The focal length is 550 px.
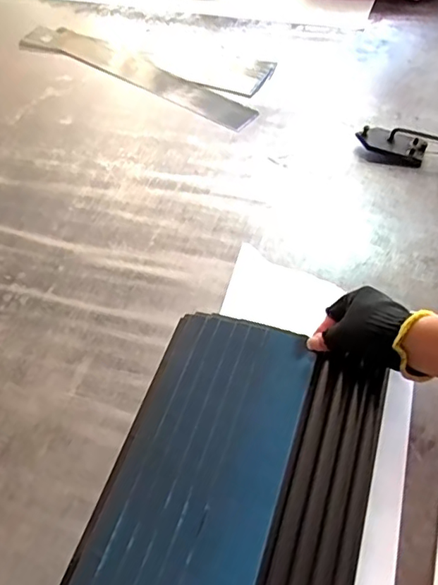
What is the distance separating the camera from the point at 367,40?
3.560 ft

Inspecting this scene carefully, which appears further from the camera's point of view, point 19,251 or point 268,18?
point 268,18

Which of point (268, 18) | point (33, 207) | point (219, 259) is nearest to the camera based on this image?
point (219, 259)

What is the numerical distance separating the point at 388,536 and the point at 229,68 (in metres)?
0.85

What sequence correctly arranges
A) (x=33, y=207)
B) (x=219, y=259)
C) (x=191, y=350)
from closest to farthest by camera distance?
(x=191, y=350) < (x=219, y=259) < (x=33, y=207)

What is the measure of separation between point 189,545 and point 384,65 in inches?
35.78

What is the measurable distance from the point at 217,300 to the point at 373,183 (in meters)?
0.33

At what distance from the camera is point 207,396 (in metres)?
0.60

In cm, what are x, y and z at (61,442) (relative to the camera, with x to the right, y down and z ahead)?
(-17.2, 16.4, 60.9)

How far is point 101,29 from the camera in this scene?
1.18 meters

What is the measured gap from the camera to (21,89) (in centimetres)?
105.8

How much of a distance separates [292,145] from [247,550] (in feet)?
2.05

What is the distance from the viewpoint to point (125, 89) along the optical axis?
3.364 feet

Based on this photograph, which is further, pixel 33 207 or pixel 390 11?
pixel 390 11

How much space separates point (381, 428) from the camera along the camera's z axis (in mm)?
593

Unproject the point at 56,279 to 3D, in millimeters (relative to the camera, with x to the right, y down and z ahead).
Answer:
(-221, -18, 752)

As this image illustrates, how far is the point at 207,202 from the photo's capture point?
0.82m

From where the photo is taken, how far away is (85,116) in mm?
975

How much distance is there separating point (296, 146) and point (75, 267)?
0.41 meters

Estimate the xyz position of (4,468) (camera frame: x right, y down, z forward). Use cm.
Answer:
(-22.8, 18.7, 59.6)

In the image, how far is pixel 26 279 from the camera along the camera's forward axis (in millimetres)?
758

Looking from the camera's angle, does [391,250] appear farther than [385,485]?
Yes

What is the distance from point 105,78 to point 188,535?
0.85m
